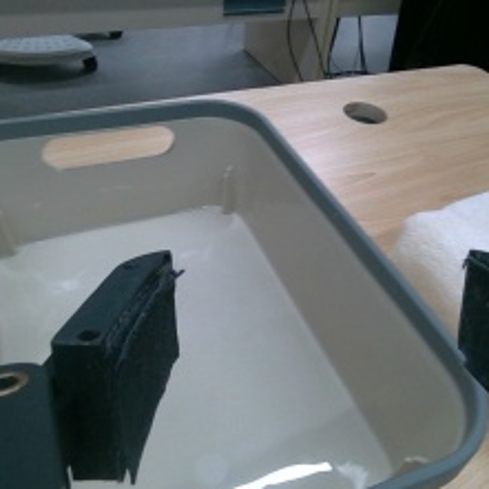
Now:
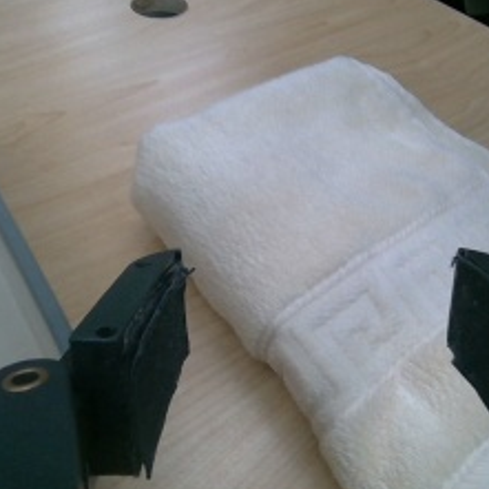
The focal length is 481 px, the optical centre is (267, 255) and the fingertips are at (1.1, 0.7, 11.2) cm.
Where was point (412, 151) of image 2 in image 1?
out of view
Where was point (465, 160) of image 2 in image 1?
out of view
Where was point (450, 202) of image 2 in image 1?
out of view
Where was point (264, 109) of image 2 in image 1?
out of view
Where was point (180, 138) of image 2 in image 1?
[439, 225]
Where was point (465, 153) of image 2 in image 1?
out of view
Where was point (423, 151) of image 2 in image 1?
out of view
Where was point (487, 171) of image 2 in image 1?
out of view
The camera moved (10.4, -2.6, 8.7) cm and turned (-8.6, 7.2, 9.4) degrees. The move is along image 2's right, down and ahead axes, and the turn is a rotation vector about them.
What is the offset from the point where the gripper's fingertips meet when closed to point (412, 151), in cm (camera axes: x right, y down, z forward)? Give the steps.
In image 1: out of view, so can't triangulate
Depth by eye ≈ 25.0 cm
Right of the camera = (x − centre x) × depth ÷ focal length = (412 − 267) × 25.0 ÷ 481 = 7.5 cm
Down from the camera = (y − centre y) × depth ÷ focal length = (151 − 255) × 25.0 ÷ 481 = -5.4 cm
From the fingertips = (right, down, depth) − fingertips = (7.5, -5.4, 25.0) − (1.1, 0.7, 11.2) = (6.4, -6.1, 13.8) cm
Between the fingers? no
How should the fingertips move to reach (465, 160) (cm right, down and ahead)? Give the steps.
In image 1: out of view, so can't triangulate
Depth by eye ≈ 25.0 cm
Right of the camera = (x − centre x) × depth ÷ focal length = (465 − 267) × 25.0 ÷ 481 = 10.3 cm
Down from the camera = (y − centre y) × depth ÷ focal length = (160 − 255) × 25.0 ÷ 481 = -4.9 cm
From the fingertips = (right, down, depth) − fingertips = (10.3, -4.9, 25.0) − (1.1, 0.7, 11.2) = (9.2, -5.6, 13.8) cm
Between the fingers? no
